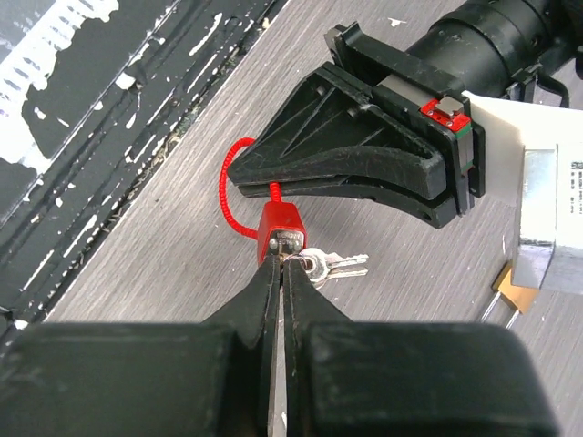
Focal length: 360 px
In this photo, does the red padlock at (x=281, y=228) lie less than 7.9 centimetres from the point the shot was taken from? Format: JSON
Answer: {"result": false}
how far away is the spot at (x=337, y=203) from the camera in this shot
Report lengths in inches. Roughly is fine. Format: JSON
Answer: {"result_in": 14}
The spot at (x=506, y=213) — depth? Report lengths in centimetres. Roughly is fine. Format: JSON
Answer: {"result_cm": 44}
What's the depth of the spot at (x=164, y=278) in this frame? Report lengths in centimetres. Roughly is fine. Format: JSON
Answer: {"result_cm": 32}
